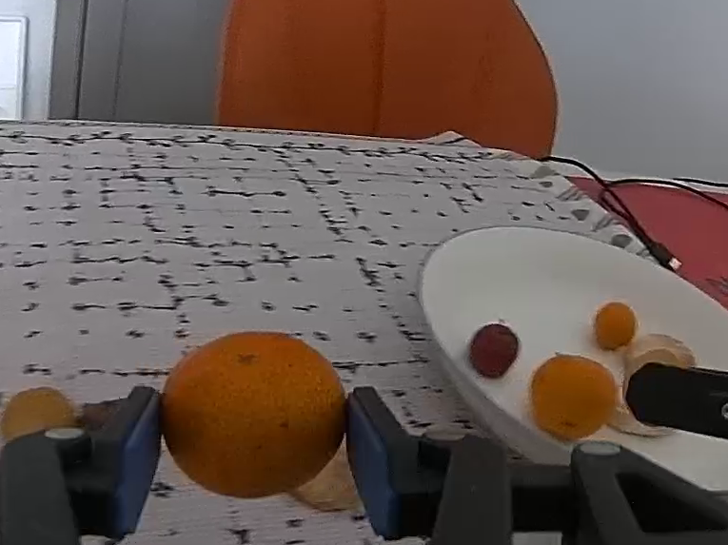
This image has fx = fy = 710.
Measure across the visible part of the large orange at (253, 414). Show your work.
True size ~ 3.5 cm
Opposite edges: (253, 333), (253, 496)
Size in pixels = 496 - 333 = 163 px
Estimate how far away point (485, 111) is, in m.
0.867
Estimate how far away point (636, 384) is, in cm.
18.3
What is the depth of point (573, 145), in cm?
122.2
